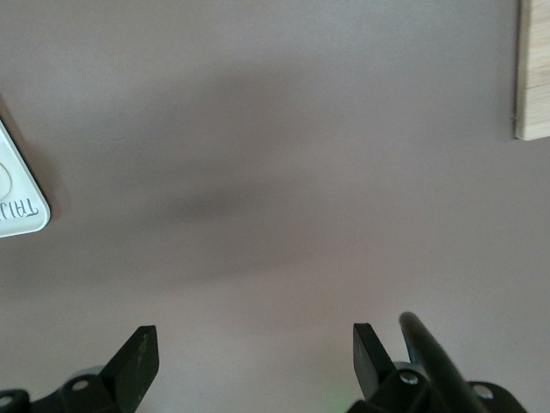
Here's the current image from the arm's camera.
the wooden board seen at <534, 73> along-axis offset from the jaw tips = 17.7cm
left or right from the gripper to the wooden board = right
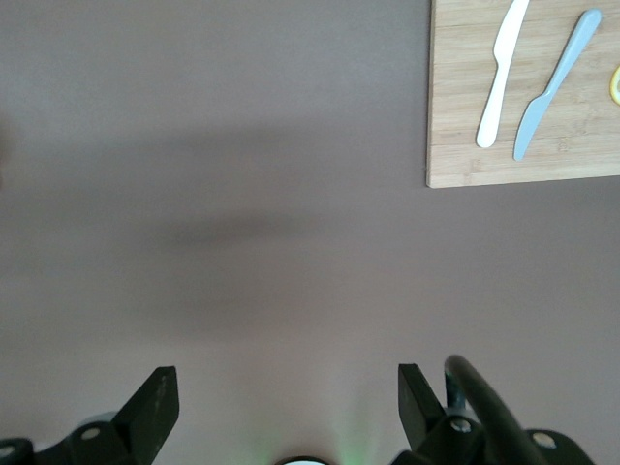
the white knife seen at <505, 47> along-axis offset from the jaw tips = 29.0cm
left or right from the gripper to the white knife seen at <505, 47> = right
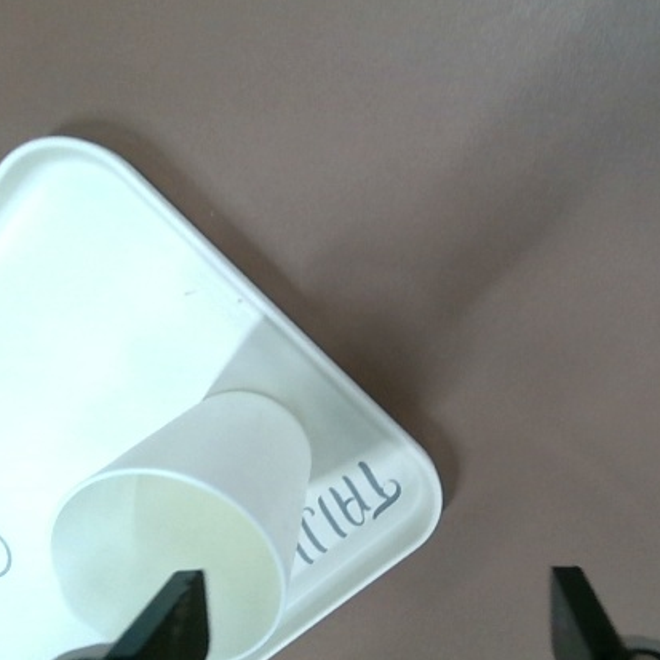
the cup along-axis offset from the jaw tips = 5.4cm
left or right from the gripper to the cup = left
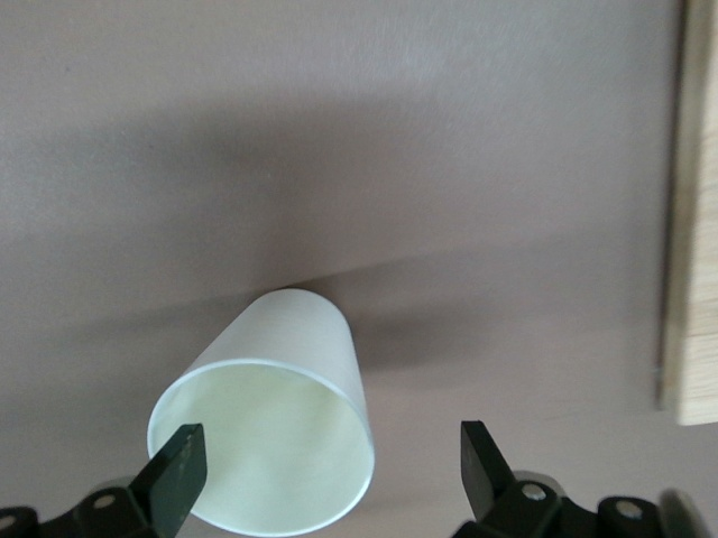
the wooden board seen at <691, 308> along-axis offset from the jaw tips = 4.4cm
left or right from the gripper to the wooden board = right
